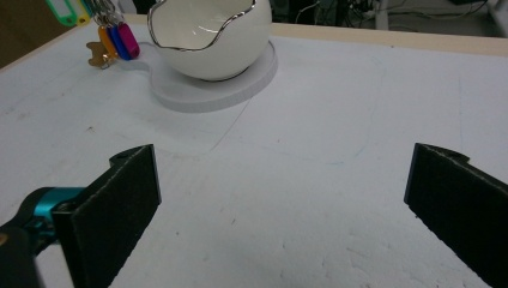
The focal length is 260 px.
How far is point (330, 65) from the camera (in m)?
0.32
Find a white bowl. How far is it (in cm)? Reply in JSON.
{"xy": [198, 53], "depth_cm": 24.8}
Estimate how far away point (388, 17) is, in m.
1.67
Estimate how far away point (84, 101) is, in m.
0.35
